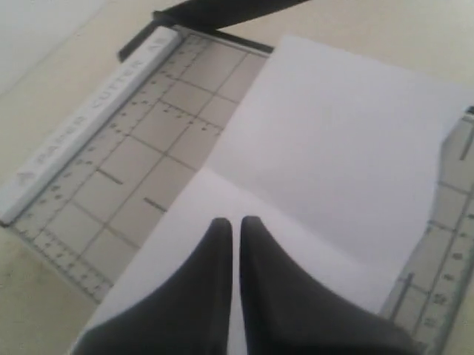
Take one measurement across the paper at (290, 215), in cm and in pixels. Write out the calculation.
Physical size ≈ 10.5 cm
Endpoints: (208, 160), (392, 285)
Size in the image = √((392 − 208)² + (285 − 160)²) = 222 px
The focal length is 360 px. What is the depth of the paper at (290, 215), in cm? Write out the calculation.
Depth = focal length × physical size / size in the image = 360 × 10.5 / 222 = 17.0 cm
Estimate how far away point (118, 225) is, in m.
0.184
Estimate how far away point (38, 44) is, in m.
0.331
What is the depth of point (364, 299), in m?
0.144
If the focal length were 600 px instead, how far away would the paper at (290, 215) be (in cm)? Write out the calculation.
Depth = focal length × physical size / size in the image = 600 × 10.5 / 222 = 28.4 cm
